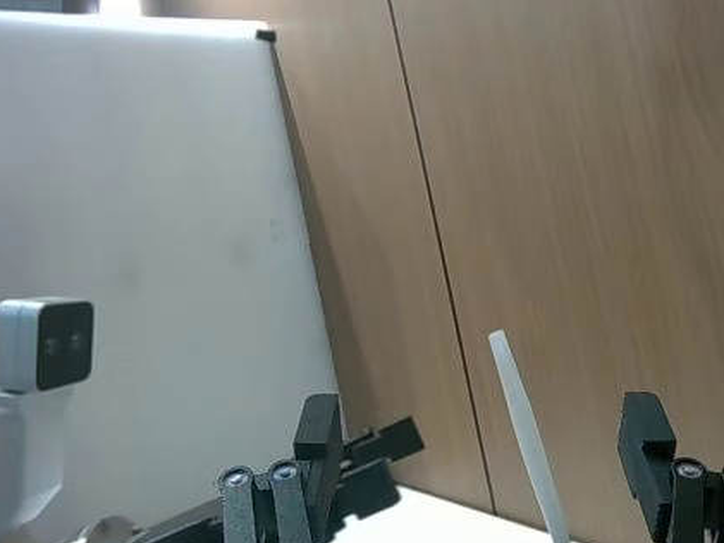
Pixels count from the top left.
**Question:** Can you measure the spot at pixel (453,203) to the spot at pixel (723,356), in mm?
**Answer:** 299 millimetres

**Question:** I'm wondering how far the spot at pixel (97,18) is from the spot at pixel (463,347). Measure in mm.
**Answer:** 642 millimetres

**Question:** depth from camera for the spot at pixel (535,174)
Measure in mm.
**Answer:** 523 millimetres

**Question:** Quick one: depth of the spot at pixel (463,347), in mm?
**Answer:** 662 millimetres

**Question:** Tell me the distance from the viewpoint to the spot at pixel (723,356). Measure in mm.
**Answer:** 399 millimetres

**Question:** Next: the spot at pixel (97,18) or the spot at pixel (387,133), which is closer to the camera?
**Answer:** The spot at pixel (387,133)

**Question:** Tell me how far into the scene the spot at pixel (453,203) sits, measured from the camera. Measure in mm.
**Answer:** 637 millimetres

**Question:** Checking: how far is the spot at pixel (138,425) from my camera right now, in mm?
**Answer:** 857 millimetres

